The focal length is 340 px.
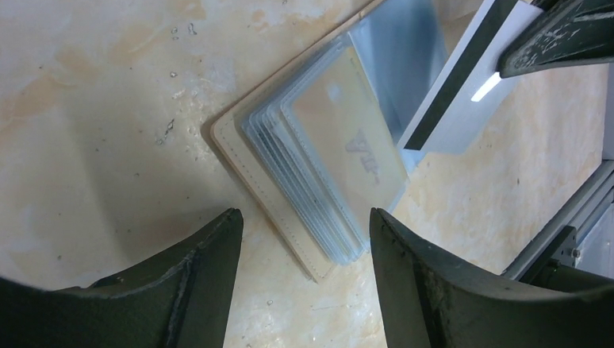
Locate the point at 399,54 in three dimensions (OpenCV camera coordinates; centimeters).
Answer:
(5.2, -6.7, 19.2)

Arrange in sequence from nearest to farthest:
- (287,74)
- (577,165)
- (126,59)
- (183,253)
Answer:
(183,253), (126,59), (287,74), (577,165)

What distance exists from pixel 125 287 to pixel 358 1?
0.171m

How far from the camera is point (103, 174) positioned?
4.71 inches

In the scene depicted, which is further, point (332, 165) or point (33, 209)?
point (332, 165)

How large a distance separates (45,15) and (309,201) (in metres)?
0.116

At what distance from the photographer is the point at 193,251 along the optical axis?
0.308 ft

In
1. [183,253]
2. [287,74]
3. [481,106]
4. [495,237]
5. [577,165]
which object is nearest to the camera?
[183,253]

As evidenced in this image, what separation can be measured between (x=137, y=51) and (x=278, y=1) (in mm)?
65

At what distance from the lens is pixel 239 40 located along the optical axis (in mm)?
143

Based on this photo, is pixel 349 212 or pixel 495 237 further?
pixel 495 237

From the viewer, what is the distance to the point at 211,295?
0.337 feet

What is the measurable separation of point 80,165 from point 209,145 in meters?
0.046

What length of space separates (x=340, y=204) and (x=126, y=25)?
11.2 cm

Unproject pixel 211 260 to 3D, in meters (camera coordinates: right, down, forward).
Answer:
(-0.029, 0.026, 0.102)

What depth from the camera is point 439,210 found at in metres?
0.257

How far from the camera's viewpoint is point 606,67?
466 millimetres

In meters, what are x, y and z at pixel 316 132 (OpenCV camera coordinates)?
(0.004, -0.018, 0.150)

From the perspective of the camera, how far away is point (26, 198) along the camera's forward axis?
10.7 cm

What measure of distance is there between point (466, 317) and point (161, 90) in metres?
0.121

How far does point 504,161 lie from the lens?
314 millimetres

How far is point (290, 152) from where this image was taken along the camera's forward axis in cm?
14.5

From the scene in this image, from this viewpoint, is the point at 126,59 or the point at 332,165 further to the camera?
the point at 332,165
